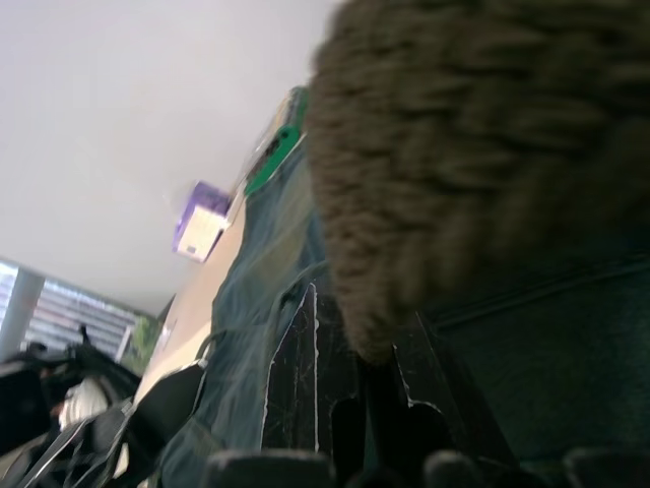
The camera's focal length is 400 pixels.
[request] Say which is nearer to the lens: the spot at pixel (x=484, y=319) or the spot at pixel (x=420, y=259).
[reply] the spot at pixel (x=420, y=259)
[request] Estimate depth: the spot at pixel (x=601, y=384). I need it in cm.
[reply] approx. 10 cm
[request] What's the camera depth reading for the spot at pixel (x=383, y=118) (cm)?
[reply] approx. 6 cm
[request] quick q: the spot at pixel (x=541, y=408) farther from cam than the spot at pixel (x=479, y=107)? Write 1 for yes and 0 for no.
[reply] 1
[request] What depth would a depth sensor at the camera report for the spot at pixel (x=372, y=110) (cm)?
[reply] approx. 7 cm
